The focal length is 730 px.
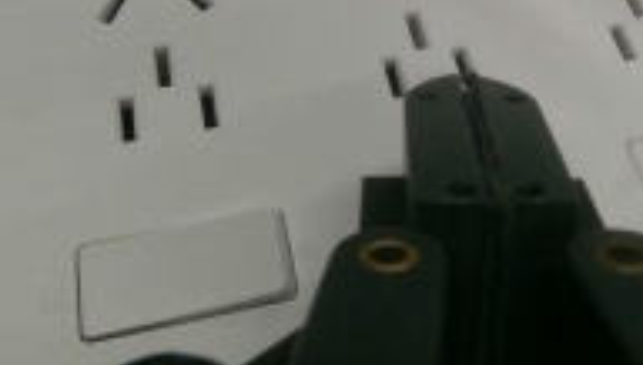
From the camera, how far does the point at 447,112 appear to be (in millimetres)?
93

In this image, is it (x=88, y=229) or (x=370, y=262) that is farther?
(x=88, y=229)

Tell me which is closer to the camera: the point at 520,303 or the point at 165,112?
the point at 520,303

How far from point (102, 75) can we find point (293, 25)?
33mm

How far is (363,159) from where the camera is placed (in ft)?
0.383

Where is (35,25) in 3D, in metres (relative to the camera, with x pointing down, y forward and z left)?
(-0.027, 0.125, 0.048)

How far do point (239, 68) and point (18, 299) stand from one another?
4.8 cm

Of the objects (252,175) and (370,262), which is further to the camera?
(252,175)

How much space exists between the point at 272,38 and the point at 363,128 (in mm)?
23

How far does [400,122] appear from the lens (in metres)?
0.118

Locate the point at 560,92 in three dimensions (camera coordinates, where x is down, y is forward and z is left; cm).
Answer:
(-1.6, 12.3, -4.2)

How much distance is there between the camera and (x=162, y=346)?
0.104m

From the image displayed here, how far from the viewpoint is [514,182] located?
80mm

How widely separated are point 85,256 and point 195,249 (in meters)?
0.015

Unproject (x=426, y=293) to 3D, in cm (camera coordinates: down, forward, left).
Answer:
(1.0, 6.8, -1.0)

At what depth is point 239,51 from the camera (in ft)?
0.408

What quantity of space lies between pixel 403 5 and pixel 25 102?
0.215 feet

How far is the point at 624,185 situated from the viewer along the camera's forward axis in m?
0.116

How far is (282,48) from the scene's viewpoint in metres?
0.125

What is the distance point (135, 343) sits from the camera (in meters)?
0.104
